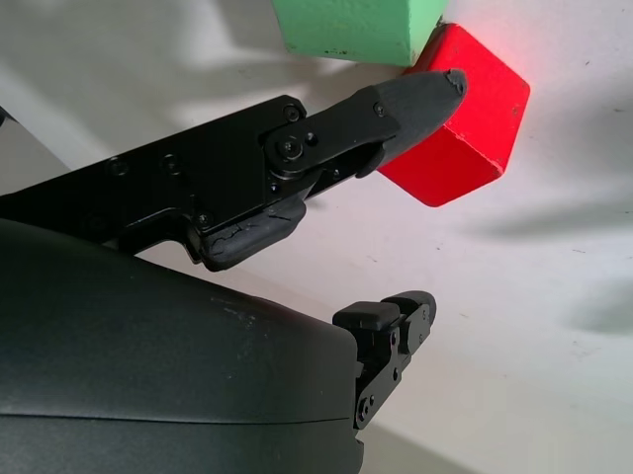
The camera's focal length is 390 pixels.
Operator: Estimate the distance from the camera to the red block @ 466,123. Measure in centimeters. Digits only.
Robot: 14.4
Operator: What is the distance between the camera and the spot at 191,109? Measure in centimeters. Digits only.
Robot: 30.7
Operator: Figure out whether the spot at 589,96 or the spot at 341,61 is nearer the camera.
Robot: spot at 589,96
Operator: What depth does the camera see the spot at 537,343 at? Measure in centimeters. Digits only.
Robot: 40.6
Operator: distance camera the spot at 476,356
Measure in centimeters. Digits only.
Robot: 54.5
